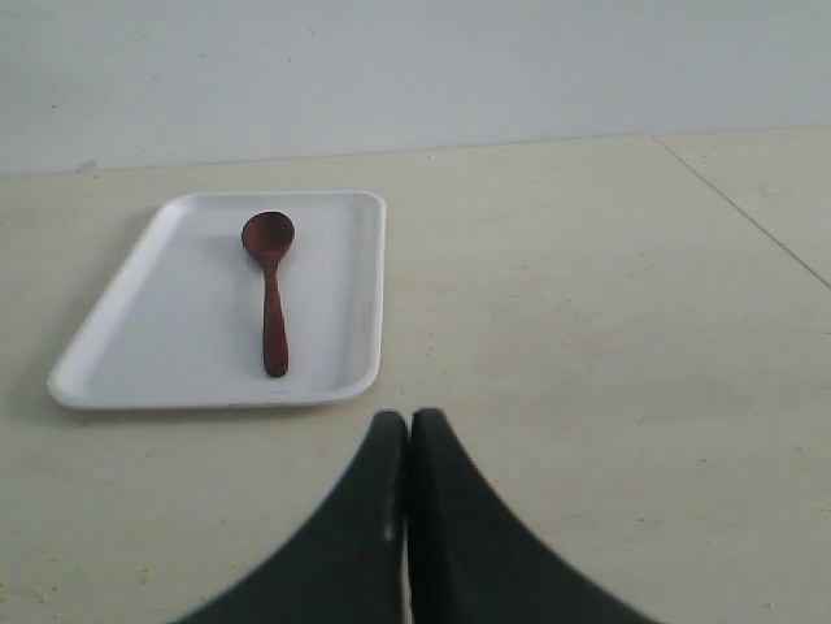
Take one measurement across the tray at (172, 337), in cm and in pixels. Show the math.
Actual size ≈ 19.7 cm
Edge pixels: (99, 302), (382, 297)
Size in the image = √((382 - 99)² + (302 - 297)²) = 283 px
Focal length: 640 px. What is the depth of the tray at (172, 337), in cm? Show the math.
Depth = focal length × actual size / size in the image = 640 × 19.7 / 283 = 44.6 cm
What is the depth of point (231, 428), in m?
0.361
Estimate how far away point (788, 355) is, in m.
0.409
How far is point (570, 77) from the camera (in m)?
0.656
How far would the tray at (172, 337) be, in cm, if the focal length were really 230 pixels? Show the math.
Depth = focal length × actual size / size in the image = 230 × 19.7 / 283 = 16.0 cm
